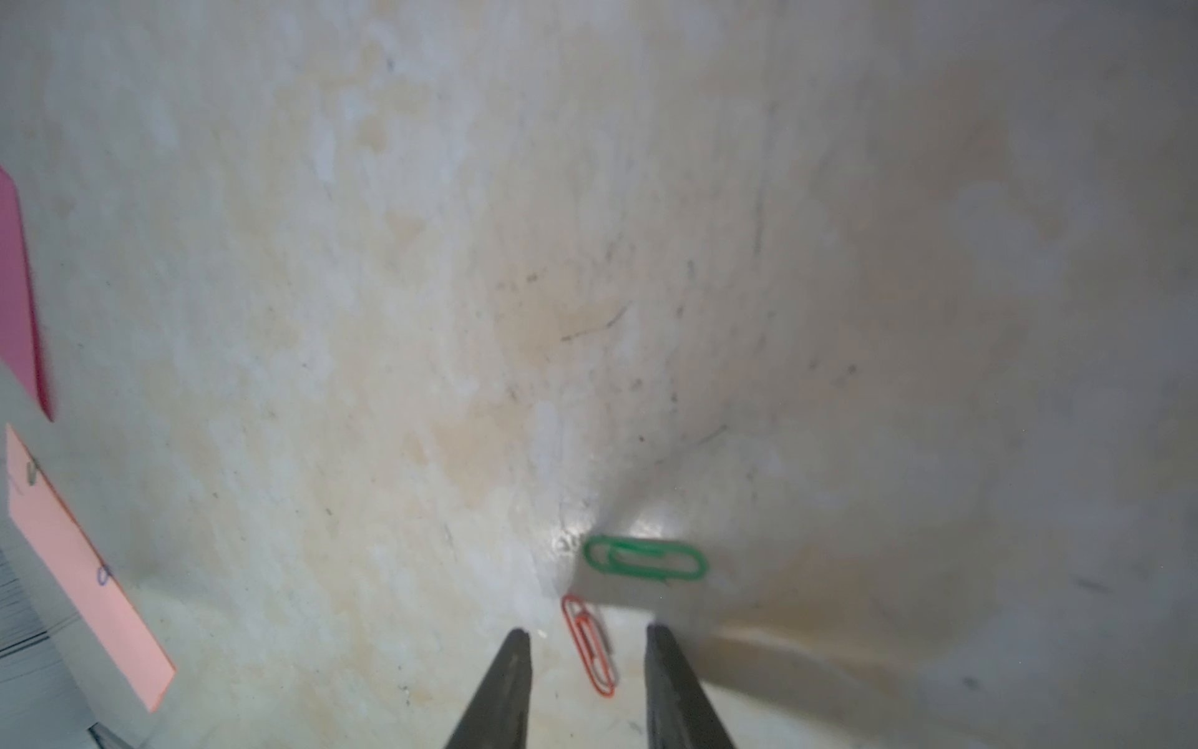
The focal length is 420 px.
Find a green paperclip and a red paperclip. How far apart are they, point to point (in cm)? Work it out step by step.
Green paperclip: at (645, 557), depth ~ 8.8 cm
Red paperclip: at (589, 645), depth ~ 10.3 cm
Offset across the image ~ 2.8 cm
Depth offset = 10.3 - 8.8 = 1.5 cm
Total distance = sqrt(offset across the image**2 + depth offset**2) = sqrt(2.8**2 + 1.5**2) = 3.2 cm
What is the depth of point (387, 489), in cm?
12.1
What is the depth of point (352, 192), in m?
0.095
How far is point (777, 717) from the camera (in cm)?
8.5
